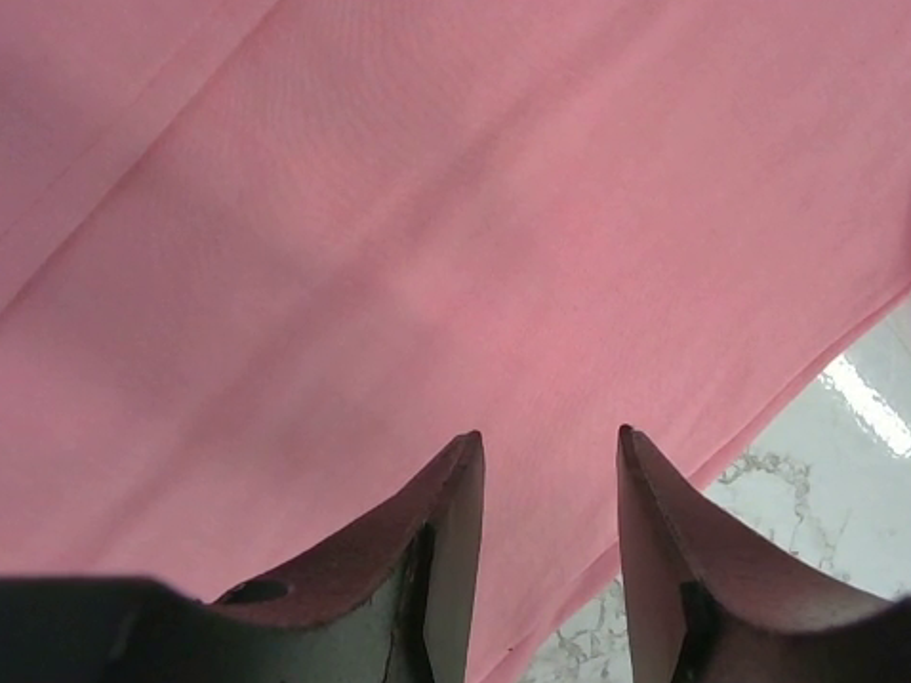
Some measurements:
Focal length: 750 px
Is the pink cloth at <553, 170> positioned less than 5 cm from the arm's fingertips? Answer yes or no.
no
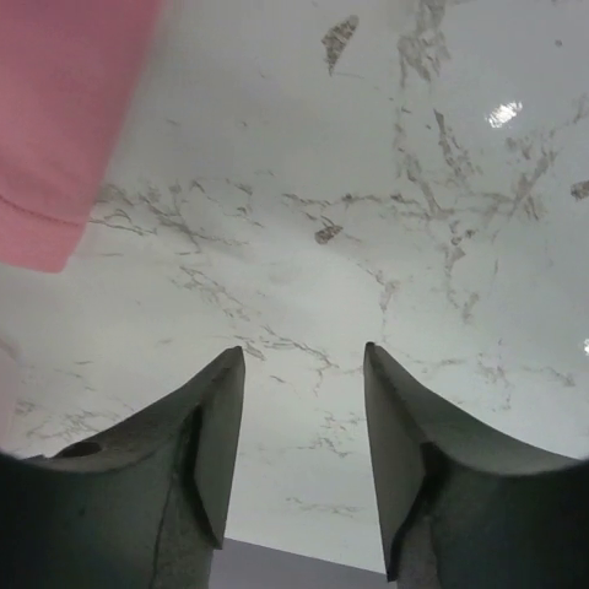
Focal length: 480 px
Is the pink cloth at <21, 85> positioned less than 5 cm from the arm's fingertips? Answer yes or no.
no
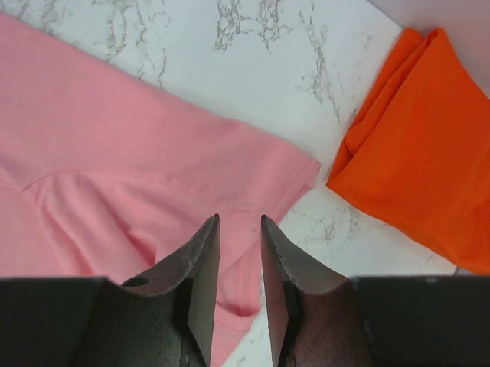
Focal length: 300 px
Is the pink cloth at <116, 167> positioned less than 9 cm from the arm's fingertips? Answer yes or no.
no
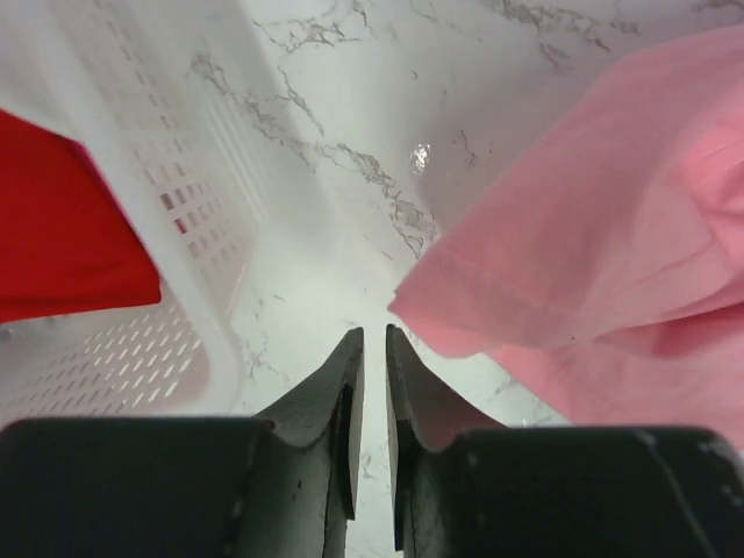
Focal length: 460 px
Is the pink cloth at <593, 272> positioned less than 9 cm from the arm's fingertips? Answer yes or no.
no
